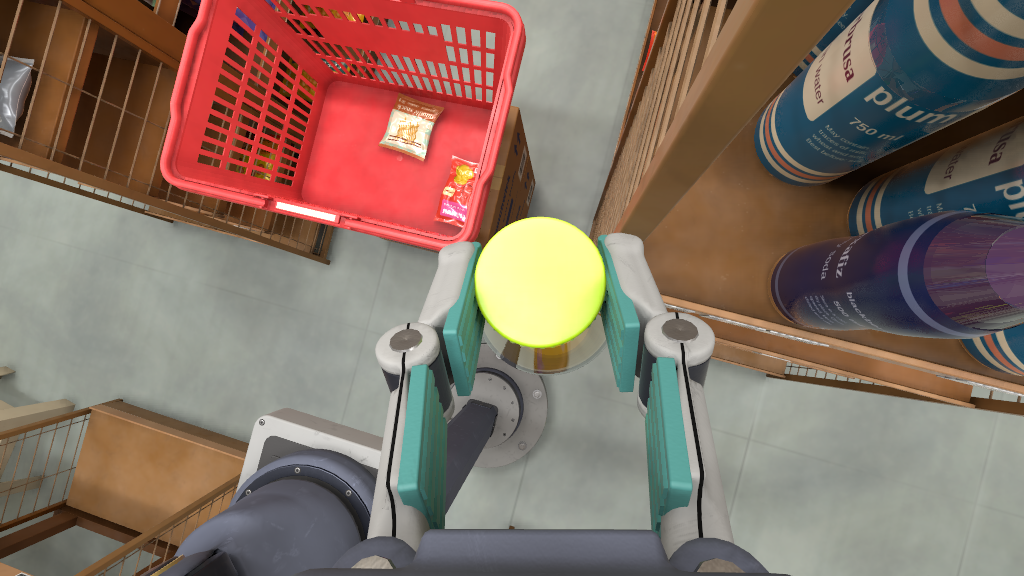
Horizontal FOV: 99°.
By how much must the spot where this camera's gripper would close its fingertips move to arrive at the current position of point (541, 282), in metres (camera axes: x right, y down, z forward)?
(-0.001, -0.004, -0.011)

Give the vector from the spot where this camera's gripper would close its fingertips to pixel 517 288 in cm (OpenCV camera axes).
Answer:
(-0.7, -0.2, -1.1)

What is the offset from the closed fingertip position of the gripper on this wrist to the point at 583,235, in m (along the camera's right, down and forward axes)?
(0.011, -0.017, -0.011)

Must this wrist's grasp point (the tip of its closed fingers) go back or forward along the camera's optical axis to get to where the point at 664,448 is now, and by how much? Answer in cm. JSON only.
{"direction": "back", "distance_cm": 5.7}

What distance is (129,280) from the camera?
1497 mm

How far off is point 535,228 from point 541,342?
0.107ft

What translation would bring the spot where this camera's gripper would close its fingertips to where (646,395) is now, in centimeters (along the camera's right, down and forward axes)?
(2.4, 2.4, -2.9)

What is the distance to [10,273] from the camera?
5.091 ft

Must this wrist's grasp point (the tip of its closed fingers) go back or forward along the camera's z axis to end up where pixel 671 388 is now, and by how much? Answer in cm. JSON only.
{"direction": "back", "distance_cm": 4.9}

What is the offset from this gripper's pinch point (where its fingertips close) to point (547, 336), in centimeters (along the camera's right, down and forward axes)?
(0.1, 1.1, -1.3)

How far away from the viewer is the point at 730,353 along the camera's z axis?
1171 mm

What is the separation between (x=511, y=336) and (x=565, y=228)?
3.4 cm

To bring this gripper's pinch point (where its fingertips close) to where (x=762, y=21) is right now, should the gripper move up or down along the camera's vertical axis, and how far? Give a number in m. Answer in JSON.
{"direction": "up", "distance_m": 0.054}

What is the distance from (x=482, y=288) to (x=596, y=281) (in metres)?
0.032

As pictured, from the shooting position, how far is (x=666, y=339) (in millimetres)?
97

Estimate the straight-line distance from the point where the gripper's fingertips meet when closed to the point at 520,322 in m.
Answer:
0.015

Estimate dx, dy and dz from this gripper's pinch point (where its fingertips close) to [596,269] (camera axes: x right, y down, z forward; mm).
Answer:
(15, -7, -12)

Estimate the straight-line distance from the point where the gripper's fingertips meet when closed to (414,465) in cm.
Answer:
7.0

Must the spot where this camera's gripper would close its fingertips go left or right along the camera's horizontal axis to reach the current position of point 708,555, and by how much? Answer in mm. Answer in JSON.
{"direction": "right", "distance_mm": 19}

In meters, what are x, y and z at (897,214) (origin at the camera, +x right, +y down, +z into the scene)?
(0.256, -0.049, 0.294)
